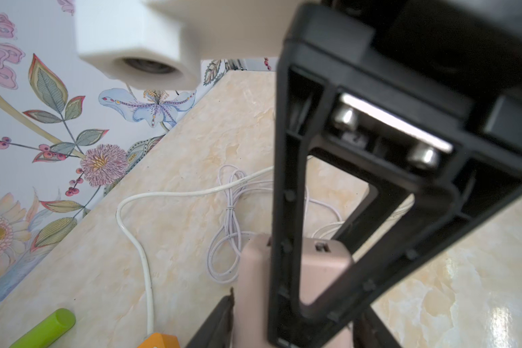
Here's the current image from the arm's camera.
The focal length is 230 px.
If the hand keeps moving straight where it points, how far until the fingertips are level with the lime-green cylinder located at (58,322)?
around 12.3 cm
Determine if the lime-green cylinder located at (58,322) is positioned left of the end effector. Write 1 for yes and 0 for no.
1
